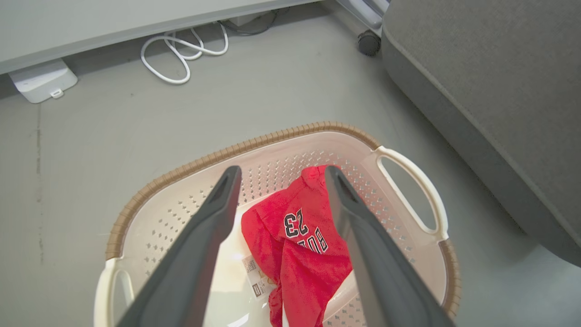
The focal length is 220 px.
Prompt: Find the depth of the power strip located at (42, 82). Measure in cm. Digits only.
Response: 38.8

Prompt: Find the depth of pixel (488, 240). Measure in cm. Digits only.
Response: 37.8

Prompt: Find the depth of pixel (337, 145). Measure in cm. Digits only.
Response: 27.7

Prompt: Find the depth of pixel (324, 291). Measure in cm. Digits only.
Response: 25.8

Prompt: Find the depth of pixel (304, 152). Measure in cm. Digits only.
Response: 28.4

